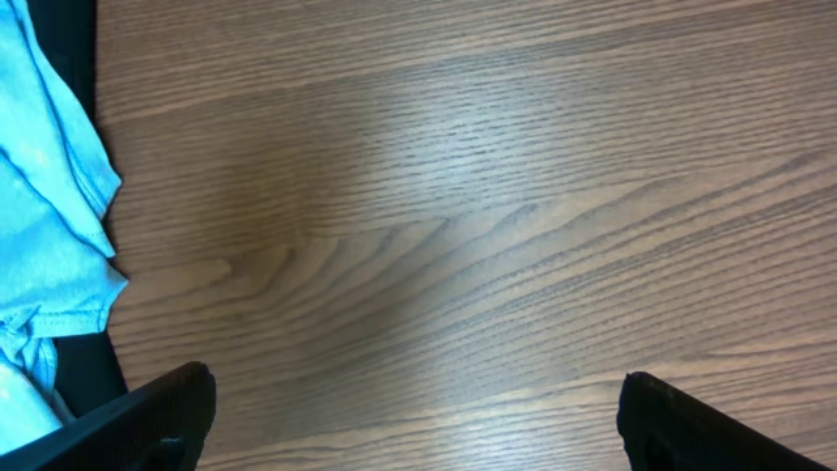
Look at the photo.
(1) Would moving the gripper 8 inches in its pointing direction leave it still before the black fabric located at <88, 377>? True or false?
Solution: false
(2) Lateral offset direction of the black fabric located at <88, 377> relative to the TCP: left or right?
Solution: left
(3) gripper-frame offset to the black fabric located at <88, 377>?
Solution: 7.6 inches left, 4.4 inches down and 4.5 inches forward
